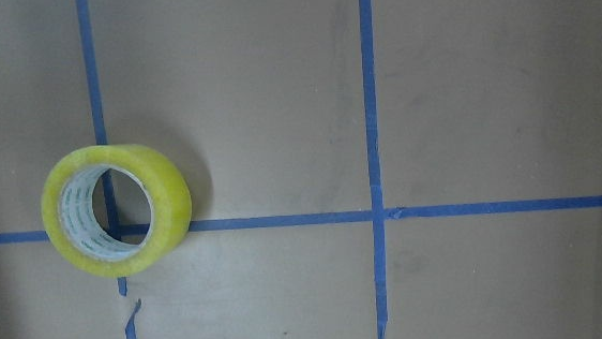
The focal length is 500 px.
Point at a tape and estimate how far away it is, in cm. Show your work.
Position in the image: (74, 230)
Edges: (42, 211), (191, 211)
Apparent size = 191 - 42 = 149 px
True size: about 12.0 cm
Depth = focal length * true size / apparent size = 500 * 12.0 / 149 = 40.3 cm
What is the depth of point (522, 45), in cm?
41.0
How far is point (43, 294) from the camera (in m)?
0.485
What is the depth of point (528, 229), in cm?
44.1
